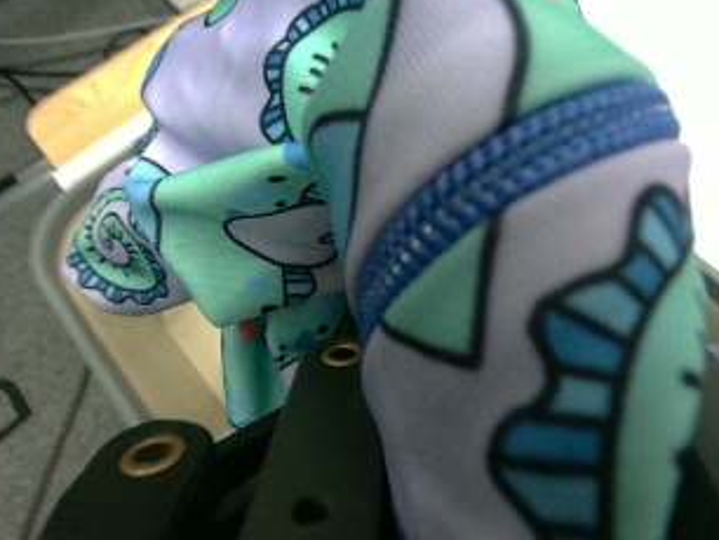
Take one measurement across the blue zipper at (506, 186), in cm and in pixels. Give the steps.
True size ~ 4.3 cm
Opposite edges: (358, 284), (657, 87)
Size in the image = sqrt((657 - 358)**2 + (284 - 87)**2) = 358 px
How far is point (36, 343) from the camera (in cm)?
101.9
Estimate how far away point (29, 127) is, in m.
0.38
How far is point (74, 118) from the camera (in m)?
0.38
